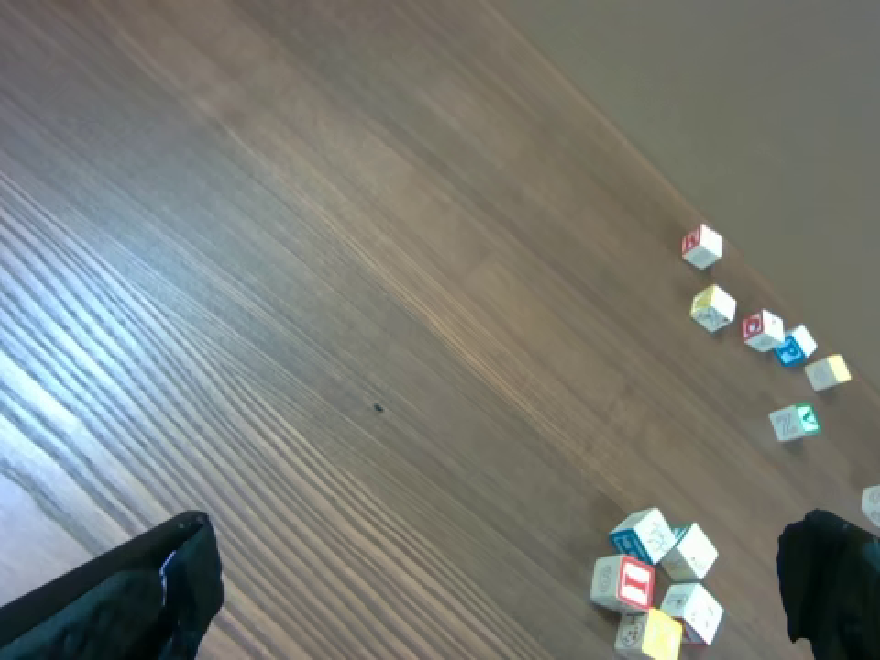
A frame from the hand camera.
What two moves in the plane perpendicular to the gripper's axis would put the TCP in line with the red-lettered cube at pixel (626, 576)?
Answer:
Move 7.7 centimetres to the right and 25.0 centimetres down.
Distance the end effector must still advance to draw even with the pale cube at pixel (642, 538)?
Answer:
Roughly 24.1 centimetres ahead of the tips.
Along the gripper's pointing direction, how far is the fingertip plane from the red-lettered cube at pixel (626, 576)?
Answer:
About 21.5 centimetres along the axis.
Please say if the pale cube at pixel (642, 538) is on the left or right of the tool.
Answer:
Hmm, right.
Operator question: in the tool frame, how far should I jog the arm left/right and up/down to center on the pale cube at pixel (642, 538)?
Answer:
The sideways and vertical offset from the gripper's axis to the pale cube at pixel (642, 538) is 9.2 centimetres to the right and 24.2 centimetres down.
